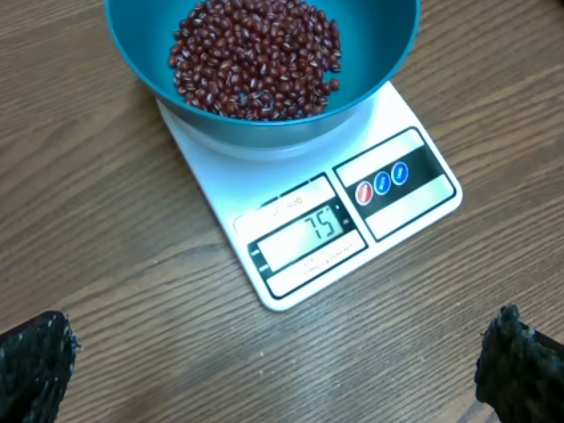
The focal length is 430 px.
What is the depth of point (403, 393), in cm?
25.5
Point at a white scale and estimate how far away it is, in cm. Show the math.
Location: (319, 201)
Edge pixels: (215, 211), (407, 105)
Apparent size = sqrt((407 - 215)**2 + (211 - 105)**2) = 219 px
Physical size ~ 15.0 cm
Depth = focal length * physical size / apparent size = 430 * 15.0 / 219 = 29.5 cm
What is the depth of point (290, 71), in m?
0.272
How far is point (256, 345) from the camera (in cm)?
26.0
